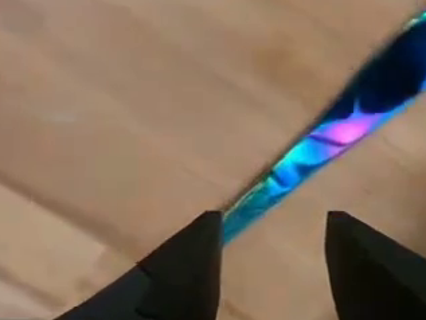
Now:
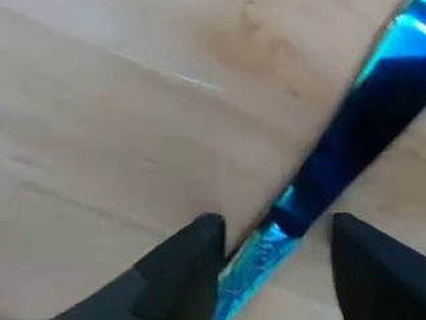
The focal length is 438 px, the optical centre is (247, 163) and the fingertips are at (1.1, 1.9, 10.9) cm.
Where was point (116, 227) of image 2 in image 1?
[166, 162]
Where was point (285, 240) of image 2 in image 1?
[279, 193]
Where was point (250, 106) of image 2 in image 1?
[267, 95]
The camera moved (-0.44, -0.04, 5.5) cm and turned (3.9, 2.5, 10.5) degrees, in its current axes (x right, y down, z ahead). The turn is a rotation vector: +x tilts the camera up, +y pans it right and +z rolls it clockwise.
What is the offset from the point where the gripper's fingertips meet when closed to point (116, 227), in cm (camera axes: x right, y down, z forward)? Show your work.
Match in image 1: (166, 162)
Lens distortion: small
Corrected for the turn = (166, 162) rotated by (-3.9, -2.5, -10.5) degrees = (150, 209)
Shift in x = 150 - 116 = 34 px
Pixels from centre = 150 - 247 = -97 px
Depth = (focal length * move right - pixels from centre * move ahead) / shift = (438 * (-0.44) - (-97) * 5.5) / 34 = (-192.72 - (-533.5)) / 34 = 340.78 / 34 = 10.0 cm
Right of the camera = (x - centre x) * depth / focal length = (116 - 247) * 10.0 / 438 = -3.0 cm
Down from the camera = (y - centre y) * depth / focal length = (227 - 163) * 10.0 / 438 = 1.5 cm
From the fingertips = (right, down, depth) - fingertips = (-3.0, 1.5, 10.0) - (1.1, 1.9, 10.9) = (-4.1, -0.4, -0.9) cm
Between the fingers? maybe
